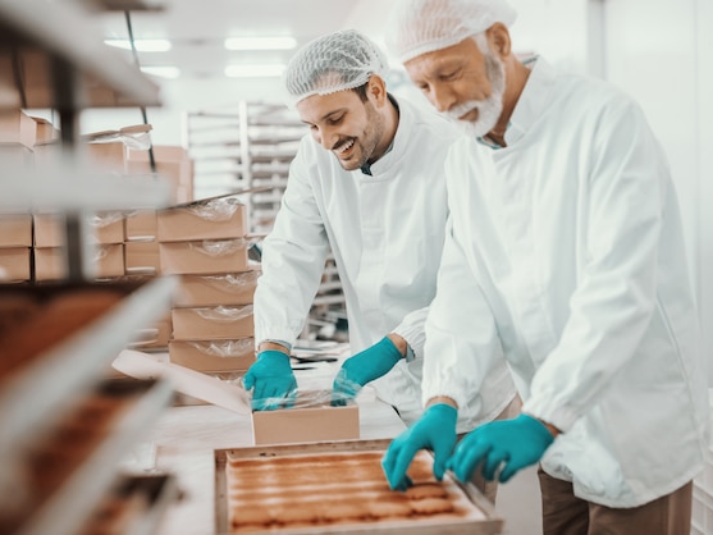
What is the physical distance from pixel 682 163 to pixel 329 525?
236 cm

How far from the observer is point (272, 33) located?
7.75 meters

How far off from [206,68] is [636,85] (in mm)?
7187

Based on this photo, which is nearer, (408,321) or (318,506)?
(318,506)

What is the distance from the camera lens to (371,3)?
21.5 ft

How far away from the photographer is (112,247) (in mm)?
2955

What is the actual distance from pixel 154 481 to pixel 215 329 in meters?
1.58

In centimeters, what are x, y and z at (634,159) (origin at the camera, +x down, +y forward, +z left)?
(-18, 125, -47)

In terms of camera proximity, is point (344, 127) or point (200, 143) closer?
point (344, 127)

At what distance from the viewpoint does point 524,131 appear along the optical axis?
142cm

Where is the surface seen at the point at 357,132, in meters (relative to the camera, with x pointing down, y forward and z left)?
(-0.35, 1.93, 0.00)

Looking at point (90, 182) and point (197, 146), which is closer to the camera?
point (90, 182)

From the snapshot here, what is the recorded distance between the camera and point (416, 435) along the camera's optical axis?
4.30 feet

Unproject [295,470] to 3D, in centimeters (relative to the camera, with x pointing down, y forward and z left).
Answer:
(37, 136, 11)

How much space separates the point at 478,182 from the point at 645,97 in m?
1.98

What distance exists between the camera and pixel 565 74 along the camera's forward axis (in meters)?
1.44

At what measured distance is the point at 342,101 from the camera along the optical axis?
1936 mm

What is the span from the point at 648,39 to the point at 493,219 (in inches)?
81.0

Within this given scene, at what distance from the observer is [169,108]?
3.23 ft

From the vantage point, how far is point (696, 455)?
1369 millimetres

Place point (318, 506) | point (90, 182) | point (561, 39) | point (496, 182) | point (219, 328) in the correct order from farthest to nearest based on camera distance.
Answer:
point (561, 39) → point (219, 328) → point (496, 182) → point (318, 506) → point (90, 182)

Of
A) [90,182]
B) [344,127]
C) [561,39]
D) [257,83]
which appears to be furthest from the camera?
[257,83]

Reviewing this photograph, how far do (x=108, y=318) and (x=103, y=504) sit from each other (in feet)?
0.82
